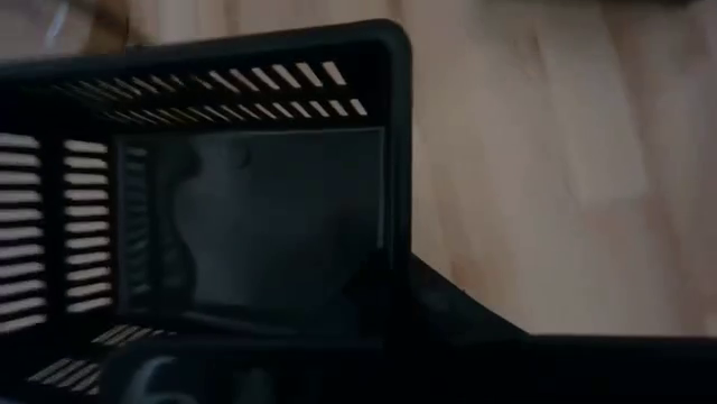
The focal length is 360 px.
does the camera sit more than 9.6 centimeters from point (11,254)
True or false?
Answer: true
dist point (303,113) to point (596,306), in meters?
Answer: About 0.218 meters apart.
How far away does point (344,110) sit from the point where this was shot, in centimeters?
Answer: About 17.5 centimeters from the camera.
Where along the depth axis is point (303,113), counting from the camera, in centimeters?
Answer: Close to 18.0 centimeters.
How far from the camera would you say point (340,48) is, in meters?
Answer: Somewhere near 0.114 meters.
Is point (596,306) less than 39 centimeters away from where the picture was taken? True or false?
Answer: true
